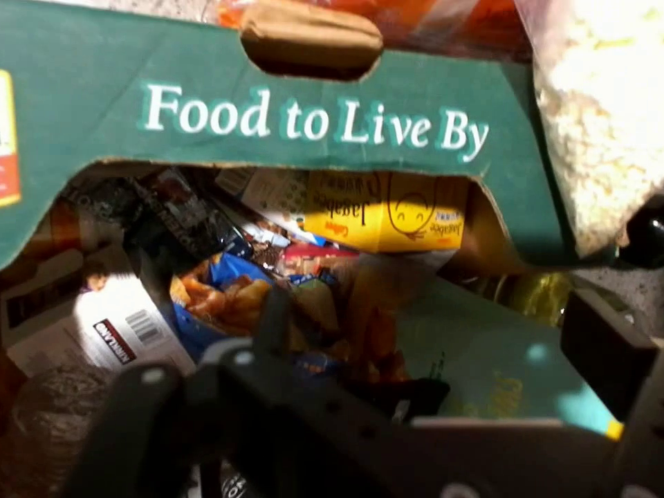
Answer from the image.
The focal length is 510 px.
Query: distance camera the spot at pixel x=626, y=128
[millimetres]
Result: 212 millimetres
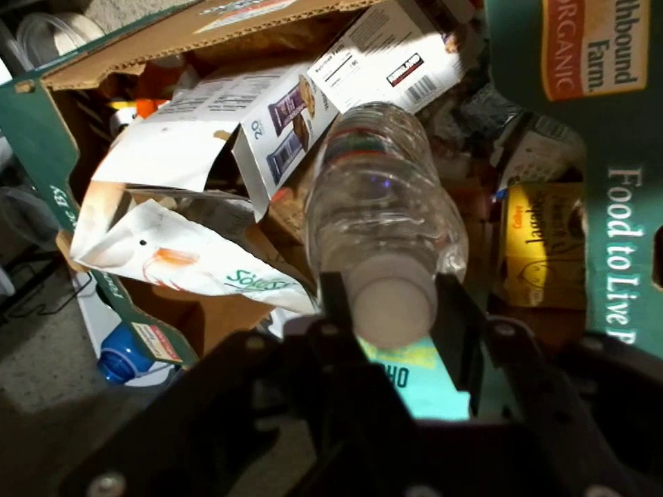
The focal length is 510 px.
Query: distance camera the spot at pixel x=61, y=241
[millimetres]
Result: 597 millimetres
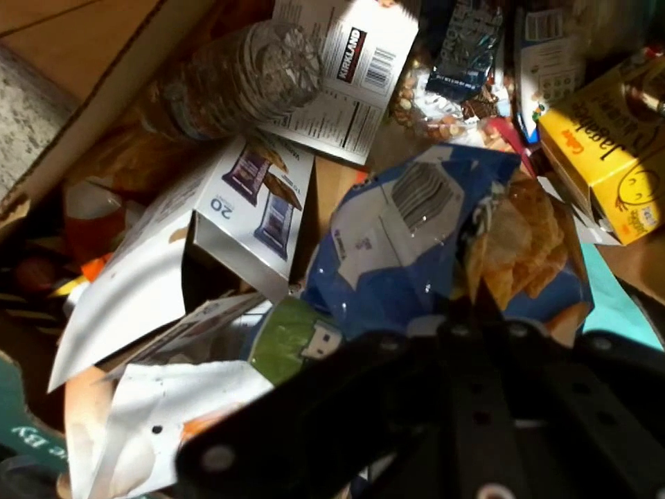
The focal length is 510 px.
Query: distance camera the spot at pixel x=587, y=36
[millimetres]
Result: 419 millimetres
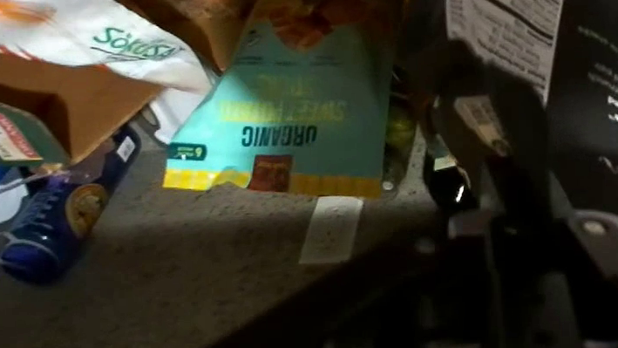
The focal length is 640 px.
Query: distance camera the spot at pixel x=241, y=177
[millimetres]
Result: 667 millimetres
